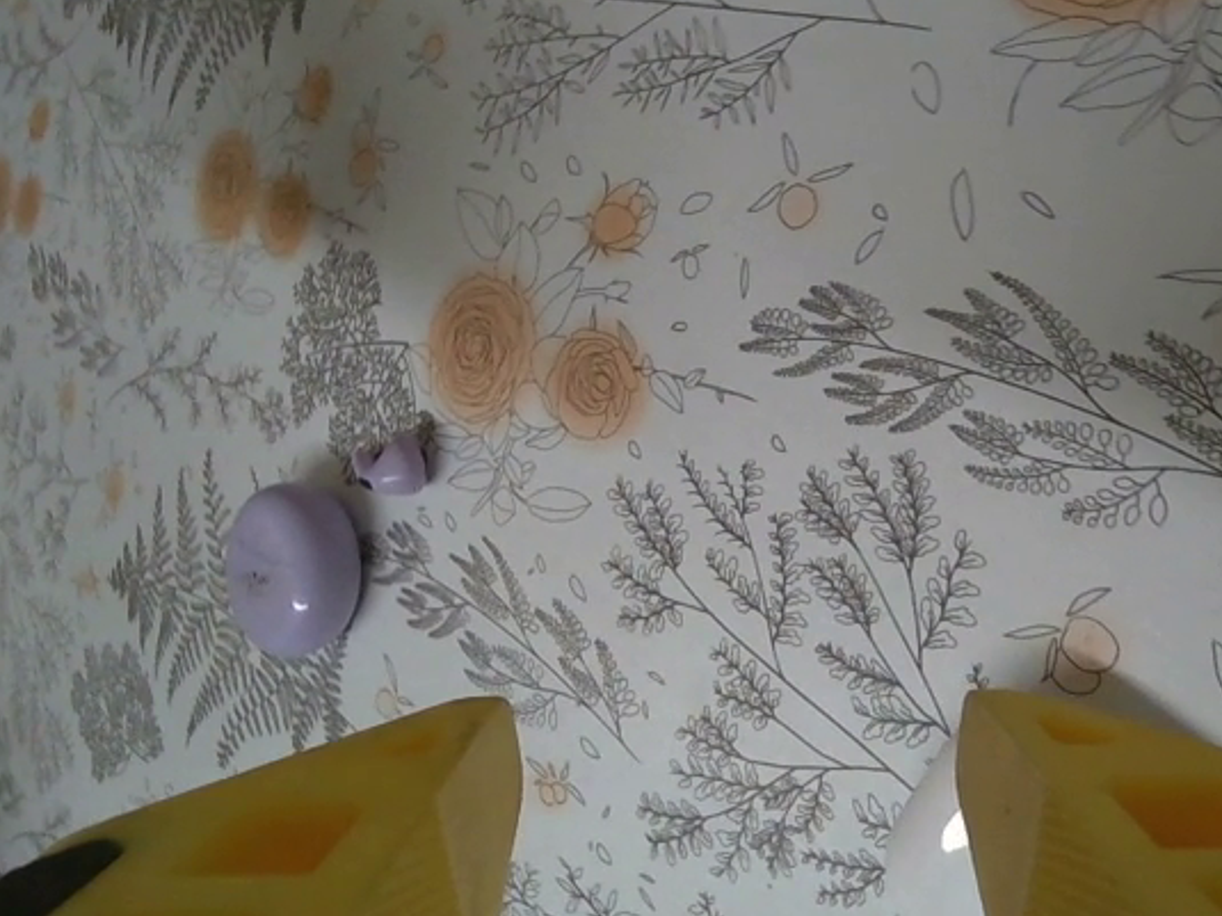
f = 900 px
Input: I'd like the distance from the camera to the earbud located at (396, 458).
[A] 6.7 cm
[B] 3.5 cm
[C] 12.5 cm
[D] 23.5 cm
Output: [D] 23.5 cm
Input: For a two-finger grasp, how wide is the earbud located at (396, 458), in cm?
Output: 1.9 cm
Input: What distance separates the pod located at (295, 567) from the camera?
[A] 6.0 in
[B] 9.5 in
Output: [B] 9.5 in
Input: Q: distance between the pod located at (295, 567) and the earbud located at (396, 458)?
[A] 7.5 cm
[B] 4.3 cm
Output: [B] 4.3 cm
